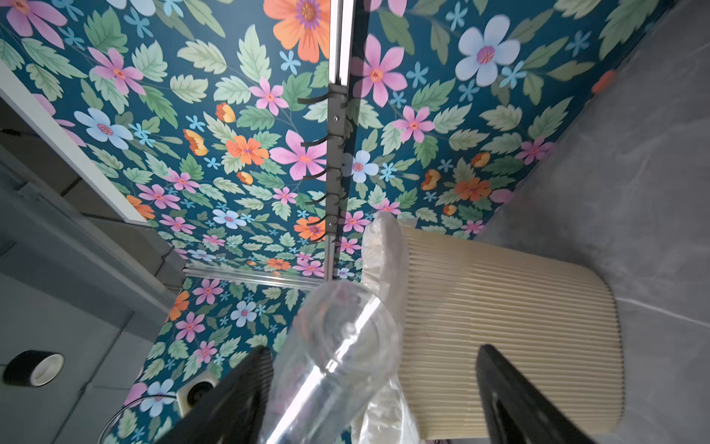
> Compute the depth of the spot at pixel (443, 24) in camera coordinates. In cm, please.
34.2 cm
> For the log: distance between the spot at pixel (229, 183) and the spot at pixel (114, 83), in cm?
24.6 cm
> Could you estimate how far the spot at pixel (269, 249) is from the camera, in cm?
83.0 cm
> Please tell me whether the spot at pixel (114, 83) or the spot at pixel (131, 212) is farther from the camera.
The spot at pixel (131, 212)
